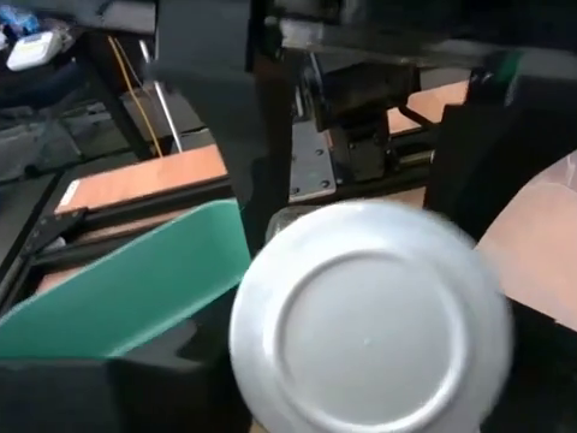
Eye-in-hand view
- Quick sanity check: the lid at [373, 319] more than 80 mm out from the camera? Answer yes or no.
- No
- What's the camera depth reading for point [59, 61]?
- 1655 mm
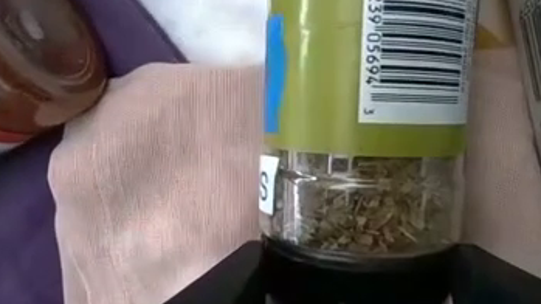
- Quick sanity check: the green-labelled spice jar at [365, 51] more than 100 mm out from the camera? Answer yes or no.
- No
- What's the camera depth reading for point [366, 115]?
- 84 mm
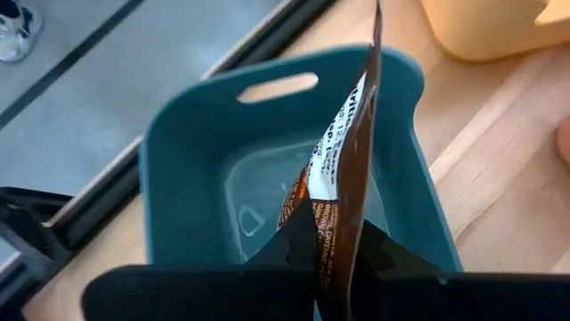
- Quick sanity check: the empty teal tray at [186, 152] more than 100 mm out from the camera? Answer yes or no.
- Yes
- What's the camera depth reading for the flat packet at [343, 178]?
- 73 mm
